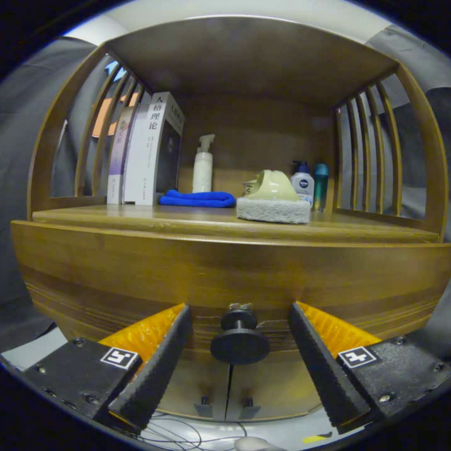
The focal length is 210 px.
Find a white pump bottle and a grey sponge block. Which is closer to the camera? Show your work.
White pump bottle: at (202, 170), depth ≈ 44.4 cm
Grey sponge block: at (265, 210), depth ≈ 17.7 cm
Comparison: 17.7 < 44.4
Closer: grey sponge block
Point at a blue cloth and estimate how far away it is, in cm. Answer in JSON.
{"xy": [218, 199], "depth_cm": 37.0}
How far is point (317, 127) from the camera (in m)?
0.476
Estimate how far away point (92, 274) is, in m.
0.150
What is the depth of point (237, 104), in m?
0.457
